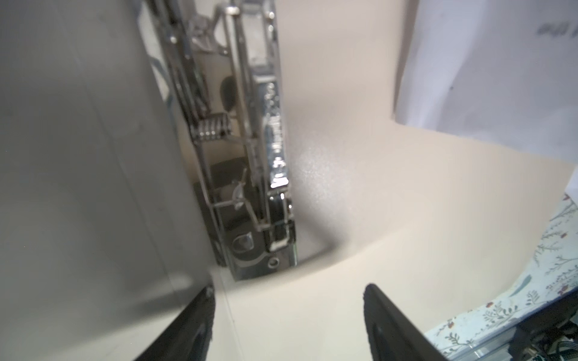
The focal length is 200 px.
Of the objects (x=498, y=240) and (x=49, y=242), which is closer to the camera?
(x=49, y=242)

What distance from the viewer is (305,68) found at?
7.0 cm

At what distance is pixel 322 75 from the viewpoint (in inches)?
2.85

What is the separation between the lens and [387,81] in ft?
0.255

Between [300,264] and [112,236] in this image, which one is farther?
[300,264]

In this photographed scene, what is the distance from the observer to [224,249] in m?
0.085

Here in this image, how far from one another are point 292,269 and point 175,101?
8.7cm

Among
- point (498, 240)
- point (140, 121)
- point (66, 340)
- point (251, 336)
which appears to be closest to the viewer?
point (140, 121)

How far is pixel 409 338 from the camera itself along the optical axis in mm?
64

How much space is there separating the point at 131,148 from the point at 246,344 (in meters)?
0.113

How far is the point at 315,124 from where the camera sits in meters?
0.079

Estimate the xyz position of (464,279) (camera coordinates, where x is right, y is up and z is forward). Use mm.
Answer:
(137, -72, 158)

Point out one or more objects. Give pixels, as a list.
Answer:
- metal clip (268,149)

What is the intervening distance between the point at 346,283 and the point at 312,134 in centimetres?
8.8

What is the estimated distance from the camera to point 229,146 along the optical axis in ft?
0.226

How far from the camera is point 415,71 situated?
2.98 inches

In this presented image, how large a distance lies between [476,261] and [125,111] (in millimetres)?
224

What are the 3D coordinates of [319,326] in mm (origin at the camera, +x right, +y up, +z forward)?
(19, -87, 129)
